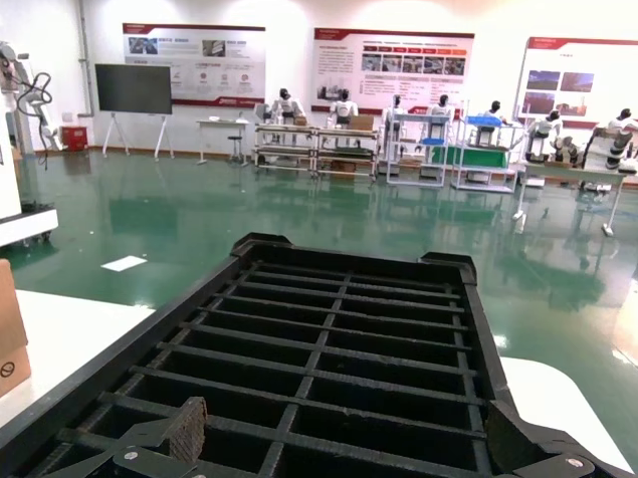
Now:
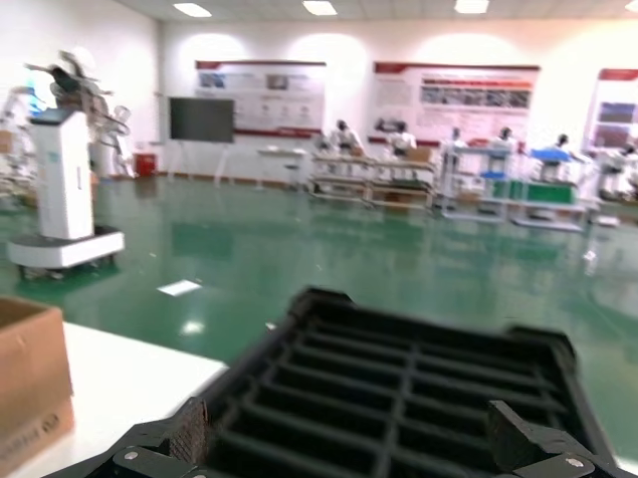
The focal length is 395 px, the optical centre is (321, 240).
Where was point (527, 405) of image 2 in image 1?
[436, 309]
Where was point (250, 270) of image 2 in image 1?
[198, 242]
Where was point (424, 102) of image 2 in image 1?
[366, 70]
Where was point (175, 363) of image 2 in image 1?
[127, 315]
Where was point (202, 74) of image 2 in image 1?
[131, 39]
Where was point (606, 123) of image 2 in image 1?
[534, 90]
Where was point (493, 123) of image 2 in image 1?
[432, 90]
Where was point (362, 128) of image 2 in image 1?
[305, 96]
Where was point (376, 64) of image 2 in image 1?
[316, 30]
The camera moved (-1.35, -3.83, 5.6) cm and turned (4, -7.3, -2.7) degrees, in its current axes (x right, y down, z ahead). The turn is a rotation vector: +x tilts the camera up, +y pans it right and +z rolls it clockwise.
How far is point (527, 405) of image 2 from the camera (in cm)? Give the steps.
Same point in image 1: (436, 309)
Lens distortion: small
Without the rotation = (436, 309) rotated by (-4, 7.3, 2.7) degrees = (491, 349)
Shift in y = 349 - 405 = -56 px
Pixels from centre = 349 - 240 = 109 px
Depth = (focal length × move down - pixels from centre × move ahead) / shift = (395 × (-3.83) - 109 × 5.6) / (-56) = (-1512.85 - 610.4) / (-56) = -2123.25 / (-56) = 37.9 cm
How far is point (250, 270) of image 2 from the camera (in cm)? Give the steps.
Same point in image 1: (198, 242)
Lens distortion: small
Without the rotation = (198, 242) rotated by (-4, 7.3, 2.7) degrees = (251, 265)
Shift in y = 265 - 270 = -5 px, too small to triangulate
Estimated depth ≈ 332.2 cm
